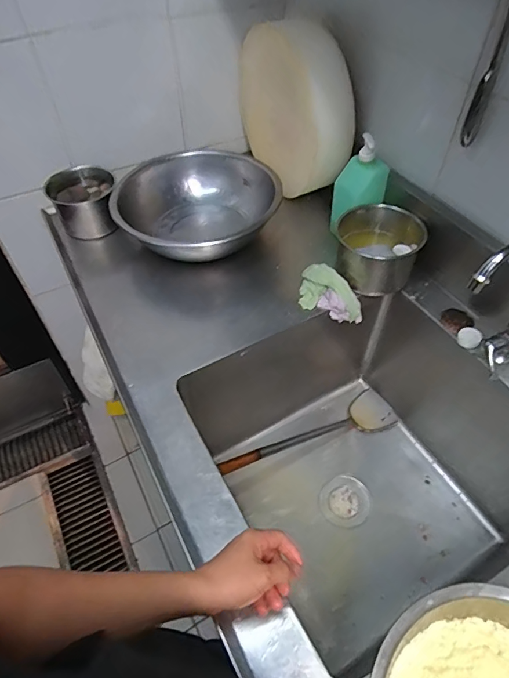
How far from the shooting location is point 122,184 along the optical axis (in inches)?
39.77

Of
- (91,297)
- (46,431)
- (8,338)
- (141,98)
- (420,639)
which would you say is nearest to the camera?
(420,639)

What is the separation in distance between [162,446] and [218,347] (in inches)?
8.60

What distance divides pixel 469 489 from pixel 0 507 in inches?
58.41

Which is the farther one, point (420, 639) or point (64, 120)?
point (64, 120)

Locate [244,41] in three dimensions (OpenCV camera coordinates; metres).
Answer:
(-0.023, -0.693, 1.012)

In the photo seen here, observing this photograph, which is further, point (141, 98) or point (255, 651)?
point (141, 98)

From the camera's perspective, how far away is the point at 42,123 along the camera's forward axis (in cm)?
113.0

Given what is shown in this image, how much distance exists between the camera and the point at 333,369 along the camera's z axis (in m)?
1.227

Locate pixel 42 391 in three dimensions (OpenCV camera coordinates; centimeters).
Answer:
(-79.3, 19.7, 160.9)

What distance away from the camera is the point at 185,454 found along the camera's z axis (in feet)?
2.271

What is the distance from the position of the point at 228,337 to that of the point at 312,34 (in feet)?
2.272

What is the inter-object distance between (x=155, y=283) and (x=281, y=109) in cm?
53.8

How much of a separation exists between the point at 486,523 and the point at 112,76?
1408mm

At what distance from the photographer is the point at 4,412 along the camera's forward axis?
5.257 ft

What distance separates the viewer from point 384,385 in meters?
1.161

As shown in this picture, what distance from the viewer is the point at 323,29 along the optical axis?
0.928 meters

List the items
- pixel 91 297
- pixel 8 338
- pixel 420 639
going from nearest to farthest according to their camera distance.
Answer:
pixel 420 639, pixel 91 297, pixel 8 338

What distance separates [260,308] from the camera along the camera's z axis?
87.6cm

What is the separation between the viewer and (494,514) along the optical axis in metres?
0.938

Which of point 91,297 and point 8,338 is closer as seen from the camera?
point 91,297

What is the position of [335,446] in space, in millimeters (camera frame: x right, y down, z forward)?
(200, 265, 1058)

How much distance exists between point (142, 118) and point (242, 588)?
1.267 metres
